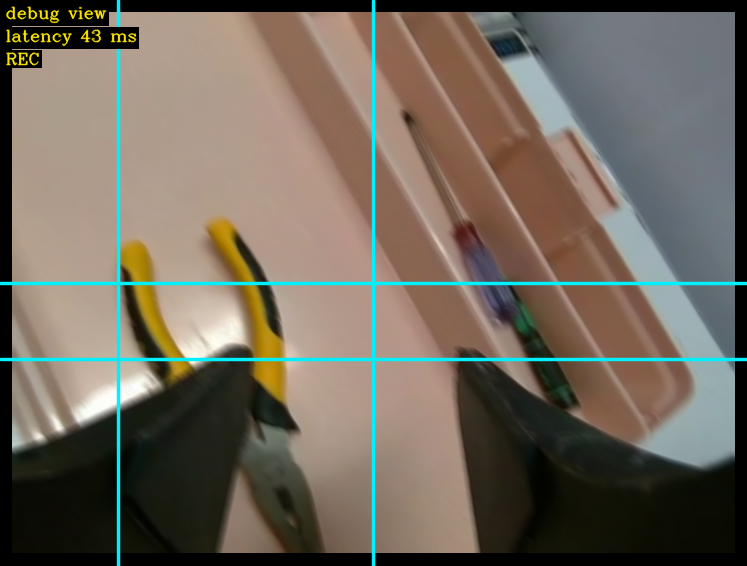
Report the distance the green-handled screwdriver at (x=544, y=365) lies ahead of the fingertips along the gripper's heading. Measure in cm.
The green-handled screwdriver at (x=544, y=365): 12 cm.
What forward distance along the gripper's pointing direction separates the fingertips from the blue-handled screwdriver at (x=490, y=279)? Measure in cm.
Still 17 cm.
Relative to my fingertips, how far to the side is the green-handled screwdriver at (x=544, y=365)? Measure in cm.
Looks like 12 cm right.
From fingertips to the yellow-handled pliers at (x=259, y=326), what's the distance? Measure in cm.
I'd put it at 9 cm.
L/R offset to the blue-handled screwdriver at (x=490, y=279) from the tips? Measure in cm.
Close to 9 cm right.
